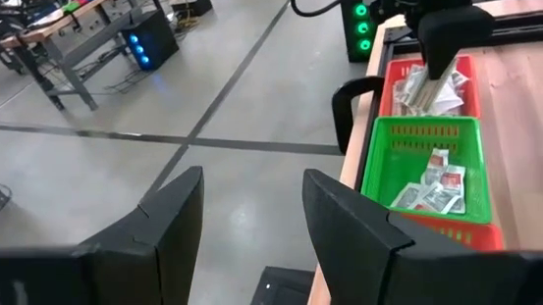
The lateral offset of the green basket near x=407, y=136 from the gripper fingertips is 8.8 in to the right.
Moving straight along its axis, the tool tip reaches the level of the white packet near x=408, y=195 after 9.2 in.
In this image, the depth of the green basket near x=407, y=136 is roughly 16.6 in.
Aiming the tool tip at the white packet near x=408, y=195 without moving forward requires 8.0 in to the right and 5.7 in down.
